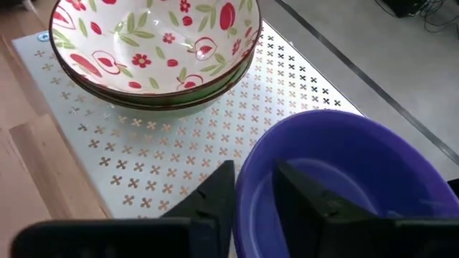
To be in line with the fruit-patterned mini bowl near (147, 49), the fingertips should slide 79 mm to the left.
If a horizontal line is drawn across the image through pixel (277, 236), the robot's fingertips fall above it.
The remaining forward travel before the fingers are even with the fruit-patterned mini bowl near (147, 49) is 95 mm.
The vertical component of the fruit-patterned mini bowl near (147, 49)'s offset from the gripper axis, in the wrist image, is 51 mm up.
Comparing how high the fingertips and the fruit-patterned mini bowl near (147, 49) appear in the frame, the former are lower.
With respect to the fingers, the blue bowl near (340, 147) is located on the right.
